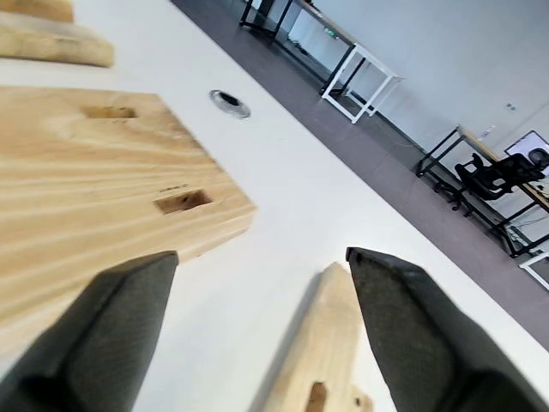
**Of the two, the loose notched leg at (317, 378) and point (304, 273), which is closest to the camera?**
loose notched leg at (317, 378)

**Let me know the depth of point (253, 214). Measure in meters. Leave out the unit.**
0.20

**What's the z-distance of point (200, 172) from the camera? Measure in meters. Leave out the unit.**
0.20

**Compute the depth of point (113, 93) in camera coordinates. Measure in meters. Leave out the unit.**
0.20

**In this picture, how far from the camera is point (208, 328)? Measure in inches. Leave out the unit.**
6

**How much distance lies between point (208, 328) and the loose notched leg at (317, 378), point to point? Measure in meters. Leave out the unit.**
0.07

